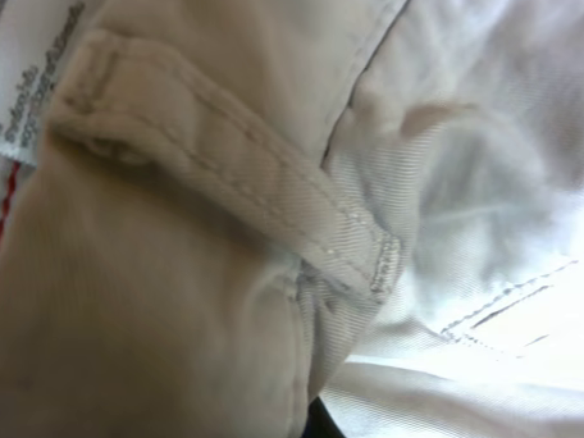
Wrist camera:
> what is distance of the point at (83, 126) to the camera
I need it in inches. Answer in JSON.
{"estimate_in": 2.8}
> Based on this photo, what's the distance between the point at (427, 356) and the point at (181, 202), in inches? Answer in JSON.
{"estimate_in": 3.2}
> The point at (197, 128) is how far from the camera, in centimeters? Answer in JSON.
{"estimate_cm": 7.9}
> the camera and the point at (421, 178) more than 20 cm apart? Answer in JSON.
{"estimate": false}
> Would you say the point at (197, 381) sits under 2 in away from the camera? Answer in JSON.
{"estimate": false}
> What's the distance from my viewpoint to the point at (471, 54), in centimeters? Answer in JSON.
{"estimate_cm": 9.6}
